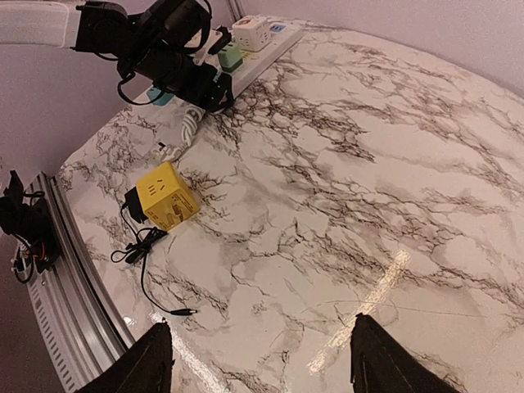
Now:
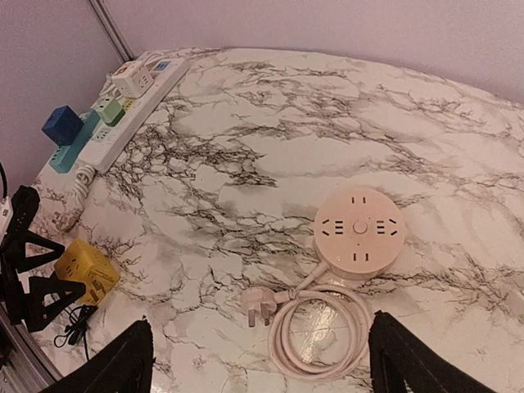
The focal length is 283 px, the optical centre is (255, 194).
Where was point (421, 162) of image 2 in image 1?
[507, 178]
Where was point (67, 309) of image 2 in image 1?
[134, 228]
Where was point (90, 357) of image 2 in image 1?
[144, 279]
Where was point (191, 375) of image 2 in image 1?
[246, 319]
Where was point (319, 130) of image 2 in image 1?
[422, 123]
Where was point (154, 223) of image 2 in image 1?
[247, 167]
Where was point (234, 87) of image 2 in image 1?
[346, 64]
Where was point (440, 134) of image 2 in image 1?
out of view
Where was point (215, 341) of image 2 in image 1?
[282, 291]
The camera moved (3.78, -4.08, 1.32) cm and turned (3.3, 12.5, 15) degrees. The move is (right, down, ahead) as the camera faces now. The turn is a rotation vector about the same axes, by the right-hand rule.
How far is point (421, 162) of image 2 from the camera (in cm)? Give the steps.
In image 1: (507, 178)
Lens distortion: too large to triangulate
Depth by eye ~ 33.7 cm
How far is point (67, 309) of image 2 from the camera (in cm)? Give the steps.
In image 1: (134, 228)
Lens distortion: too large to triangulate
Depth by eye ~ 33.4 cm
